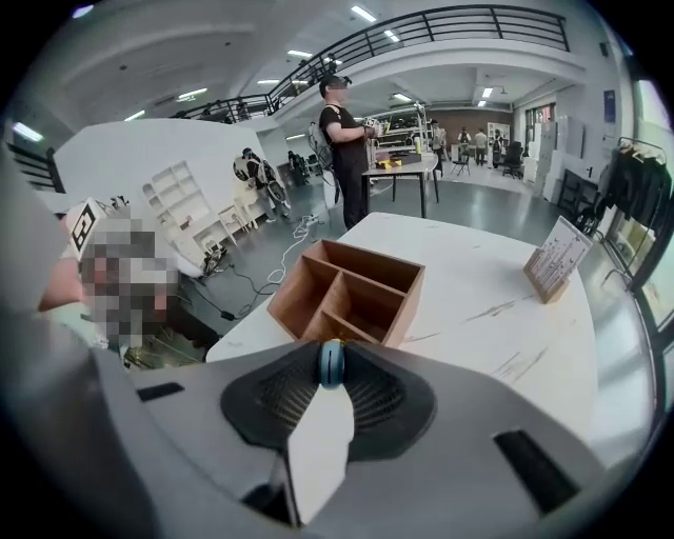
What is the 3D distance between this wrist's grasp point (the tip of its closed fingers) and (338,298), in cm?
12.2

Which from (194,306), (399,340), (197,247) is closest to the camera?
(399,340)

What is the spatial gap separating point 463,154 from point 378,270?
527.9 cm

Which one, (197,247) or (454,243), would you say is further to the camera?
(197,247)

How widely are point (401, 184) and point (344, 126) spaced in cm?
242.6

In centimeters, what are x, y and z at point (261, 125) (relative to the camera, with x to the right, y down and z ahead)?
(-216.0, -407.9, 349.2)

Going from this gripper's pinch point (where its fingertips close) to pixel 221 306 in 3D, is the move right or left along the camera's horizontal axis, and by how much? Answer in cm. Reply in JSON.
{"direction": "left", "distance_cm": 135.7}

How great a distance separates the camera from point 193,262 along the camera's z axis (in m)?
2.296

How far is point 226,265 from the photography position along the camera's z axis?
2.374 m

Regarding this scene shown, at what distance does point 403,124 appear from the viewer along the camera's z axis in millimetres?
2569

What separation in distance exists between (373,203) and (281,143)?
12.943ft

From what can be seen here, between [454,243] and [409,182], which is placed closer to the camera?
[454,243]

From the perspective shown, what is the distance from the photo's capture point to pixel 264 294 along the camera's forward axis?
161.0 centimetres

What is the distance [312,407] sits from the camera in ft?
0.603

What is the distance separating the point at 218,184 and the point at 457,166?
585.7 centimetres

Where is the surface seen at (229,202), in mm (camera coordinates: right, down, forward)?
(-2251, -1332, 2863)

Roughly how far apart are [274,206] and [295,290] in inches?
140.85

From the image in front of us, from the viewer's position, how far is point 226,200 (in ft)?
9.263

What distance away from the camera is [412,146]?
278.8 centimetres

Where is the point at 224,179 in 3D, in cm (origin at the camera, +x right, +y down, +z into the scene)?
(-230.8, -179.6, 267.8)

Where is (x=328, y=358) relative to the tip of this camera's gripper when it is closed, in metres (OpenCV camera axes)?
(0.002, 0.010, -0.007)

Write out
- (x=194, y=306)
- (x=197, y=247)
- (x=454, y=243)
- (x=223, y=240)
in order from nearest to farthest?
(x=454, y=243) < (x=194, y=306) < (x=197, y=247) < (x=223, y=240)

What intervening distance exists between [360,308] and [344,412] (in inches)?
6.07

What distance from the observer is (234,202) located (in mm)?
2926

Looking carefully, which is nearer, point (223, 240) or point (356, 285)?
point (356, 285)

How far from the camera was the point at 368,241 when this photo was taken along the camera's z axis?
46.1 centimetres

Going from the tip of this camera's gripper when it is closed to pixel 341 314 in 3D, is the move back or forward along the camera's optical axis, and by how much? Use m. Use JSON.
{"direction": "forward", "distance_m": 0.140}
